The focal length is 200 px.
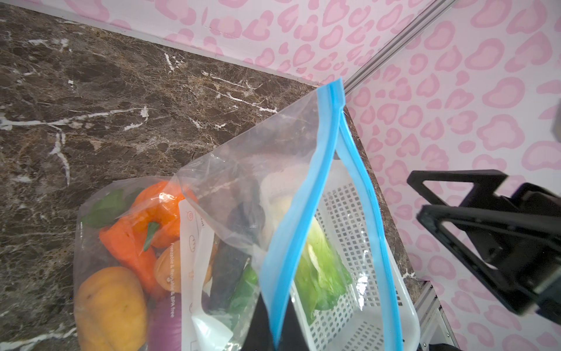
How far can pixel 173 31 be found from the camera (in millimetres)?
425

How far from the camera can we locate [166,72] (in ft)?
1.272

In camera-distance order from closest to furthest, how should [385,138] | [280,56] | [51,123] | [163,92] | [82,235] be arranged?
[82,235]
[51,123]
[163,92]
[280,56]
[385,138]

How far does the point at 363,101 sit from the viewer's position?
2.583 feet

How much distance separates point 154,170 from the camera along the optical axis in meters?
0.315

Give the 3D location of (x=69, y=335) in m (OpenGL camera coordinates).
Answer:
(-0.221, -0.163, -0.212)

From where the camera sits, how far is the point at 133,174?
297mm

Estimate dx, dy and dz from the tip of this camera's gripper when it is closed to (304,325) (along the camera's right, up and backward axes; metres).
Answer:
(0.040, -0.121, -0.146)

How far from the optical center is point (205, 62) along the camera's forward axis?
451 mm

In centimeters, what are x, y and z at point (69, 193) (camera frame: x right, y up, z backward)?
(-26.1, -2.2, -25.1)

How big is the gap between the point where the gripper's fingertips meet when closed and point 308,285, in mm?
220

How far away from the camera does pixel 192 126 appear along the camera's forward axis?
377 mm

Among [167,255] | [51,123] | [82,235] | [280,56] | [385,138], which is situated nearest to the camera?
[167,255]

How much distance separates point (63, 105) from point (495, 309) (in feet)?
3.531

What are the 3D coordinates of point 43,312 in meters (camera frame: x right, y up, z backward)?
(-0.244, -0.137, -0.208)

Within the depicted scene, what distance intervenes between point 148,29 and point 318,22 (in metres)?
0.404

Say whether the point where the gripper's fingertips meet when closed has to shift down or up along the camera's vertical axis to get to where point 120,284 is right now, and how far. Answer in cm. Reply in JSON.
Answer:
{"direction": "down", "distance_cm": 4.7}

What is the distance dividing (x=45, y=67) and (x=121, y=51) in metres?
0.108

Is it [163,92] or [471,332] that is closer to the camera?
[163,92]

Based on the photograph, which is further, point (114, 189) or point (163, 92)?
point (163, 92)

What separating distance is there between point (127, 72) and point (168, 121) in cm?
10.3

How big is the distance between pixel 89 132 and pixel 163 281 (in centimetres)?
24.1

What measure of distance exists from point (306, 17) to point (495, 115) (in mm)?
556

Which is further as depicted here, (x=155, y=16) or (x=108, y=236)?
(x=155, y=16)

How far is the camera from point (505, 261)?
5.88 inches

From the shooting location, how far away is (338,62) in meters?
0.677

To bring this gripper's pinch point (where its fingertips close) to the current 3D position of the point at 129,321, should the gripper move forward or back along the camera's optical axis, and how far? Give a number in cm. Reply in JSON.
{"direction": "forward", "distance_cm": 8.6}
